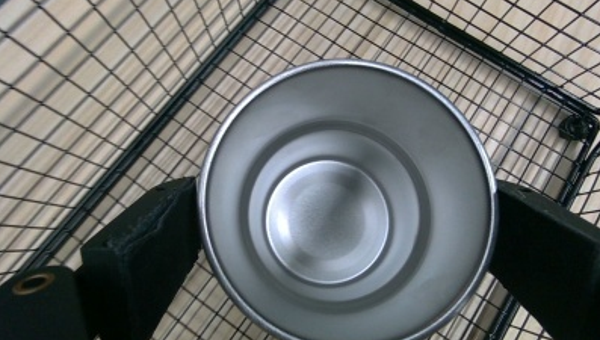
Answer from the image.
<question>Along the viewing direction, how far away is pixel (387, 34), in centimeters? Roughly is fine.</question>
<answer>About 20cm.</answer>
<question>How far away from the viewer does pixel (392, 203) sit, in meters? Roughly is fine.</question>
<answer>About 0.10m.</answer>
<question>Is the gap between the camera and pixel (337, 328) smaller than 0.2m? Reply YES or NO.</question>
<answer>YES.</answer>
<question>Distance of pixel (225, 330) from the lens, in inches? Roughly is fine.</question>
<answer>About 6in.</answer>
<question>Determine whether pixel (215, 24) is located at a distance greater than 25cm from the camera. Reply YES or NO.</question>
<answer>NO.</answer>
